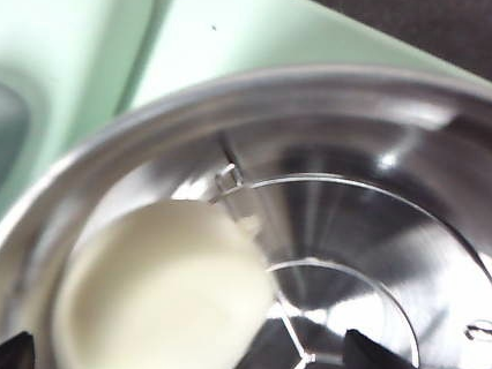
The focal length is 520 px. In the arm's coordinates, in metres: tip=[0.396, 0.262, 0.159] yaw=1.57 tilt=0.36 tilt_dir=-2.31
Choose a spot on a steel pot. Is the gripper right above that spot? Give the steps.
Steel pot: pixel (387, 92)
Spot straight below the gripper: (196, 342)
Offset right in the picture ≈ 0.041 m
Offset up in the picture ≈ 0.060 m
Picture right, in the arm's axes = (cos(yaw), sin(yaw)) = (cos(1.57), sin(1.57)) = (0.001, 1.000)
Picture up, in the arm's axes = (-sin(yaw), cos(yaw)) = (-1.000, 0.001)
Move = offset right * picture right + offset up * picture up = 0.041 * (0.001, 1.000) + 0.060 * (-1.000, 0.001) = (-0.060, 0.041) m
Goal = tip + move = (0.396, 0.262) + (-0.060, 0.041) = (0.336, 0.303) m
Distance to move = sqrt((-0.060)^2 + 0.041^2) = 0.073 m
Lined up (within 0.02 m)? 0.073 >= 0.02, so no
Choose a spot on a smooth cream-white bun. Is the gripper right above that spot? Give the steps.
Smooth cream-white bun: pixel (156, 318)
Spot straight below the gripper: (196, 342)
Offset right in the picture ≈ -0.009 m
Offset up in the picture ≈ 0.006 m
Picture right, in the arm's axes = (cos(yaw), sin(yaw)) = (cos(1.57), sin(1.57)) = (0.001, 1.000)
Picture up, in the arm's axes = (-sin(yaw), cos(yaw)) = (-1.000, 0.001)
Move = offset right * picture right + offset up * picture up = -0.009 * (0.001, 1.000) + 0.006 * (-1.000, 0.001) = (-0.006, -0.009) m
Goal = tip + move = (0.396, 0.262) + (-0.006, -0.009) = (0.390, 0.253) m
Distance to move = sqrt((-0.006)^2 + (-0.009)^2) = 0.011 m
Lined up (within 0.02 m)? 0.011 < 0.02, so yes
